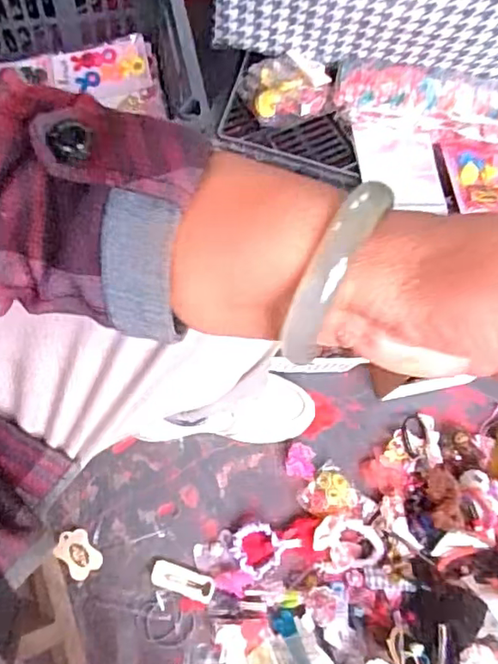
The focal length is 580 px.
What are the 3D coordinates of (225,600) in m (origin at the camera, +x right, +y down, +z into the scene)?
(-0.030, 0.321, 0.684)

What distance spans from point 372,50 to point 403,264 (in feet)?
1.988

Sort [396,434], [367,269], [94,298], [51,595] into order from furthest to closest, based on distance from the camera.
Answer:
[396,434]
[51,595]
[94,298]
[367,269]

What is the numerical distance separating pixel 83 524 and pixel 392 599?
15.18 inches

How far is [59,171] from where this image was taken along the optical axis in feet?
0.719

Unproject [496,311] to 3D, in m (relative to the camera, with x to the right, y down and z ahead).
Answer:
(0.075, -0.006, 0.183)

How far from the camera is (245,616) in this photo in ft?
2.228

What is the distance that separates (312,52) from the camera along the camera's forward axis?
2.391ft

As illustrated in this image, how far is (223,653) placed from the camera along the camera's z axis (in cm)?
66.9

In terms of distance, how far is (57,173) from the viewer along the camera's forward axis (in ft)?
0.722

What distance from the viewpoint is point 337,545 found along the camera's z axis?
718 mm

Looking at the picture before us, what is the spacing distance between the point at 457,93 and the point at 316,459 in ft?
1.544

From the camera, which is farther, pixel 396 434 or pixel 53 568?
pixel 396 434

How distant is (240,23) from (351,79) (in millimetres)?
152

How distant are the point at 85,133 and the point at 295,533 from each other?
60.1 centimetres

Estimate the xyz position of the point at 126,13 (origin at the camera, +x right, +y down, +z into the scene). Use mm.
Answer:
(-180, -458, 840)

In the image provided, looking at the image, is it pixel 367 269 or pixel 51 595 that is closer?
pixel 367 269

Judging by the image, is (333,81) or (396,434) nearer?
(333,81)

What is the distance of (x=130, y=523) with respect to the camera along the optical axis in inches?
28.08

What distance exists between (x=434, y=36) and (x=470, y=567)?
611mm

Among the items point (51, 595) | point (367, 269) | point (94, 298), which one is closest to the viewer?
point (367, 269)

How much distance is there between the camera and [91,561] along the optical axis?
683 mm

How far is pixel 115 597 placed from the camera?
0.682m
